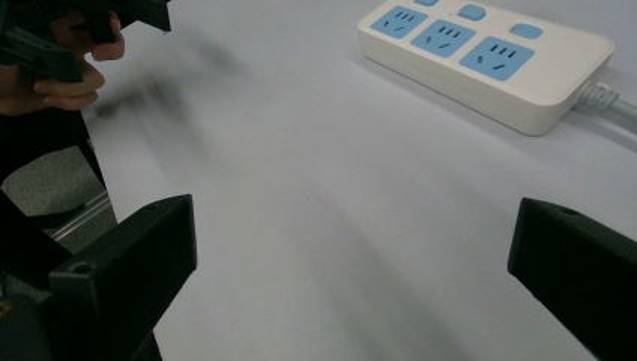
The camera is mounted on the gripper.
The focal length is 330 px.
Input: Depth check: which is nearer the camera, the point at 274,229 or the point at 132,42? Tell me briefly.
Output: Closer: the point at 274,229
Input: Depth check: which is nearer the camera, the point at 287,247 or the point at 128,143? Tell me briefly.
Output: Closer: the point at 287,247
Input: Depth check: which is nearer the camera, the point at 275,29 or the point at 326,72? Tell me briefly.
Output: Closer: the point at 326,72
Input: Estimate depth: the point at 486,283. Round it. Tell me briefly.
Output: 0.17 m.
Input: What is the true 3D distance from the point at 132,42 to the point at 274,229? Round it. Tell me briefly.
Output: I get 0.37 m.
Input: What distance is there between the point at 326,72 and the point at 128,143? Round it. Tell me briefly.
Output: Best guess: 0.21 m.
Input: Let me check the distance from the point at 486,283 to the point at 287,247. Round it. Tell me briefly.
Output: 0.12 m or so.
